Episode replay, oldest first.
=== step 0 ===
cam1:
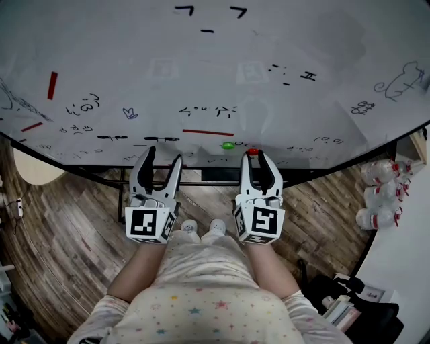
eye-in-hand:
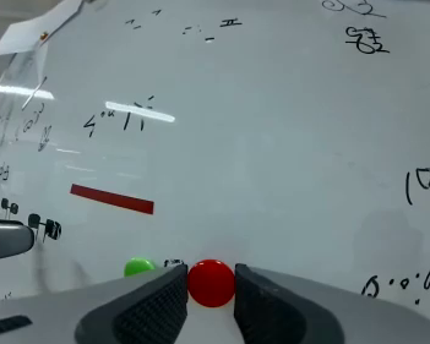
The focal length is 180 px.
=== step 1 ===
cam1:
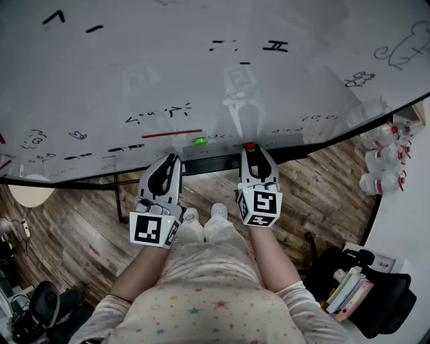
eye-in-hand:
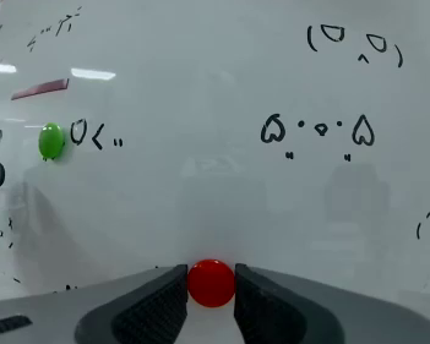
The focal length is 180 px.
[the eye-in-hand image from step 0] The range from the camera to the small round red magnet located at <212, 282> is 10.3 cm.
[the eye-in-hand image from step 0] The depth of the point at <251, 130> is 14.0 cm.
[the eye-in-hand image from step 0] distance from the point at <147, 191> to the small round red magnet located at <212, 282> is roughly 8.6 cm
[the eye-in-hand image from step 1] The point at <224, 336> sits 10.3 cm from the camera.
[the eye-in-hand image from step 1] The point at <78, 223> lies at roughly 11.9 cm from the camera.
